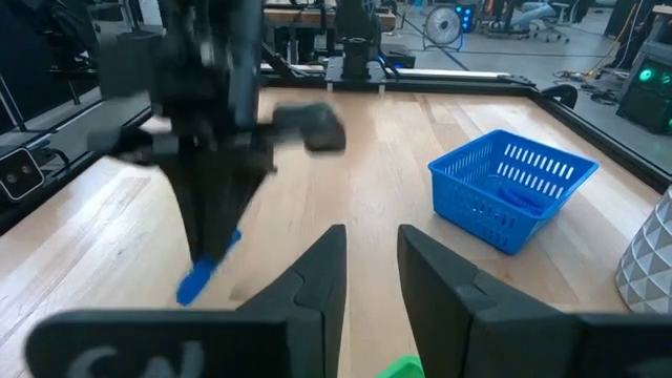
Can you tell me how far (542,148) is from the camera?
383 millimetres

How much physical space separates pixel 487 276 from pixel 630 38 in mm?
4116

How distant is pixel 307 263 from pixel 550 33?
4771 mm

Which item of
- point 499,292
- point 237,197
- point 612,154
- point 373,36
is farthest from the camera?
point 373,36

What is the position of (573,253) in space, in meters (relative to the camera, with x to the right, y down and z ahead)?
(0.234, 0.063, 0.331)

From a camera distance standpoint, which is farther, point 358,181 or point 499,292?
point 358,181

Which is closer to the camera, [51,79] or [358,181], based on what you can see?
[358,181]

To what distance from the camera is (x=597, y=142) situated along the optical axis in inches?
20.99

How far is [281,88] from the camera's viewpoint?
748mm

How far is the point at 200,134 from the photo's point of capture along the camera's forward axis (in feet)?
0.71

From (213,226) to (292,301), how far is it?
18.0 cm

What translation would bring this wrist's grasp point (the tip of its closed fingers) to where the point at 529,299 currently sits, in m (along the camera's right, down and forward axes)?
(0.026, 0.002, -0.046)

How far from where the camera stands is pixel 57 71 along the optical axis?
0.74m

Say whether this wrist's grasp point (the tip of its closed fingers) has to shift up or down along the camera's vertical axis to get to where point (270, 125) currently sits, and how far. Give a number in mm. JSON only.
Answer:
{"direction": "up", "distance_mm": 62}

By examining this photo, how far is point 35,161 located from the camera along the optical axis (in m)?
0.38

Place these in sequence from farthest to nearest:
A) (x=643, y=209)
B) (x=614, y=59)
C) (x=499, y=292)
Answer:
1. (x=614, y=59)
2. (x=643, y=209)
3. (x=499, y=292)

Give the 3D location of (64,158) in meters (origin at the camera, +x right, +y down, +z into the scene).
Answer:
(-0.351, -0.041, 0.439)

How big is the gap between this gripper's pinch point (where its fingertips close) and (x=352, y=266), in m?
0.20

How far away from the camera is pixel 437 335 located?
0.07 metres

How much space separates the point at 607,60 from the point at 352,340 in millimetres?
4142

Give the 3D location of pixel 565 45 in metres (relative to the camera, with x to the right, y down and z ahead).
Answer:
(2.446, -1.527, 3.581)

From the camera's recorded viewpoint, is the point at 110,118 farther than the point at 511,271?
Yes

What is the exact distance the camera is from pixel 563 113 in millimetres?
636

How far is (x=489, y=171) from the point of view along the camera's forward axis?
43.7 centimetres

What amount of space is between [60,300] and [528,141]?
1.574ft

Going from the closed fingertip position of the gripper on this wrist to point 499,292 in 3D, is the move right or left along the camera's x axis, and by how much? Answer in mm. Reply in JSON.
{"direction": "right", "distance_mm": 21}

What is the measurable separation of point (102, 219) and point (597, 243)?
1.673 feet
